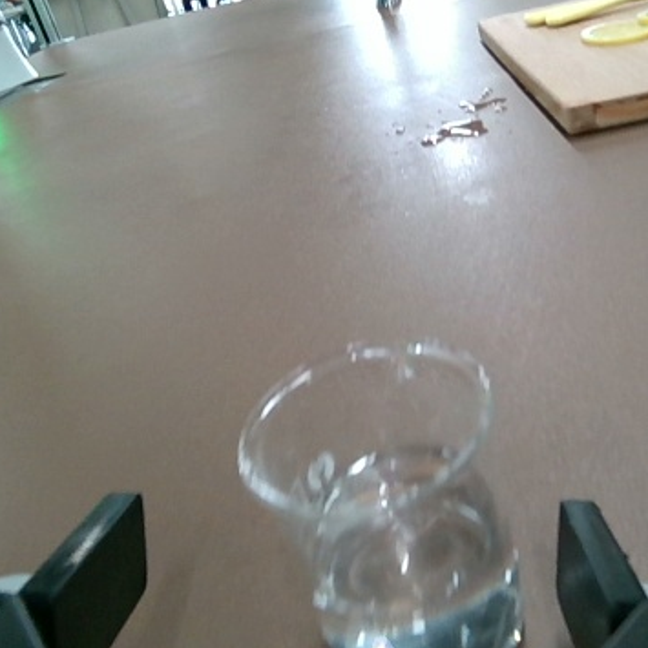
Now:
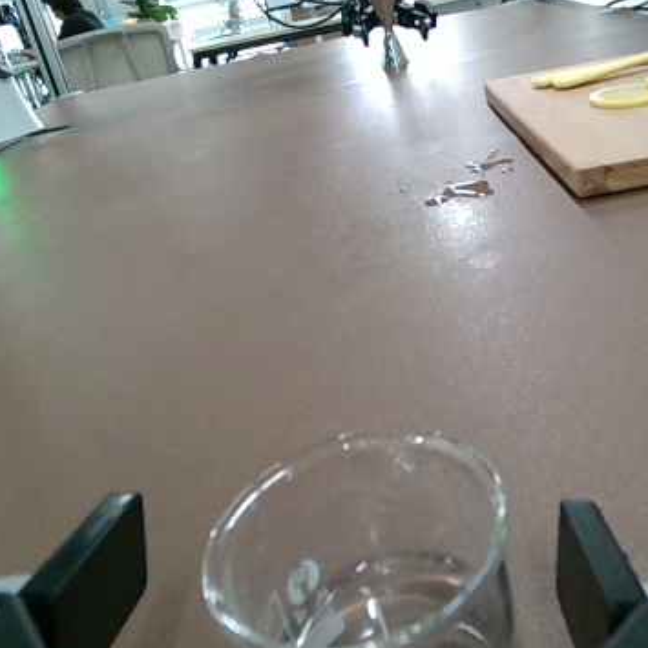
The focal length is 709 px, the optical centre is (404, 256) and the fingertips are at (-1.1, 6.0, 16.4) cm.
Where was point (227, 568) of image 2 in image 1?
[259, 450]
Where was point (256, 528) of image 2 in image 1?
[281, 424]
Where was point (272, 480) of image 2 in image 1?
[294, 385]
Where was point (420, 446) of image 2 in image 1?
[420, 355]
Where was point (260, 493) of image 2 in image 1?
[283, 395]
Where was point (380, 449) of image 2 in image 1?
[384, 359]
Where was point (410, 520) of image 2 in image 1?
[412, 419]
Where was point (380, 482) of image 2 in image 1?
[386, 388]
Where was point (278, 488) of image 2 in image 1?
[299, 391]
